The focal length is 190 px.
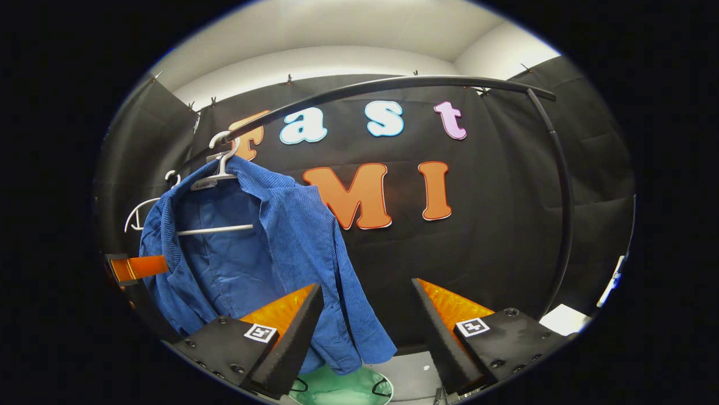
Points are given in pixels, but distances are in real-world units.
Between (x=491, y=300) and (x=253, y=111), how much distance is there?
1.96 meters

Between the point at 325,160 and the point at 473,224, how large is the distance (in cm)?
84.5

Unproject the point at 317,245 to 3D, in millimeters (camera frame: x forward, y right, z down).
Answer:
(339, -81, 95)

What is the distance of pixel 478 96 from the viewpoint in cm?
94.4

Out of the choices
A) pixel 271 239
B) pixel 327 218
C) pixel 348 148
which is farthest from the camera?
pixel 348 148

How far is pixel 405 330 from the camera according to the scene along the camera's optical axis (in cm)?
82.6

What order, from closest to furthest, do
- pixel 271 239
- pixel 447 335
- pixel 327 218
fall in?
pixel 447 335, pixel 271 239, pixel 327 218

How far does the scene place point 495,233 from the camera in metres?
0.85

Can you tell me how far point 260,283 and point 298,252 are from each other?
12.4 centimetres

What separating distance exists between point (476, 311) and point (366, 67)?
4.574ft

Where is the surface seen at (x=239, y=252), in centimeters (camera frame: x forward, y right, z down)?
(29.4, -23.8, 11.1)

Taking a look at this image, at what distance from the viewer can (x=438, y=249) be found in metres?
0.83

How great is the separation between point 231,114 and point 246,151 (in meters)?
0.29

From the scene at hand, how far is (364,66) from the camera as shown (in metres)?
0.92

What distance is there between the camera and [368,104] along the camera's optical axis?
865 mm

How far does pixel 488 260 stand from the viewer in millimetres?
834

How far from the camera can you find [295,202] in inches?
12.49

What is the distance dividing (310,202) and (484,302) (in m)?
1.27

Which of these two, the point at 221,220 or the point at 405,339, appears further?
the point at 405,339

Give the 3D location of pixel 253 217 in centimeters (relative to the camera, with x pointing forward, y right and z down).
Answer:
(27.8, -18.2, 2.9)

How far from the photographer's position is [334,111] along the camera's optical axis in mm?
845

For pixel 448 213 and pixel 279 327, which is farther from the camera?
pixel 448 213

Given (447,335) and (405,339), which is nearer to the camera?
(447,335)
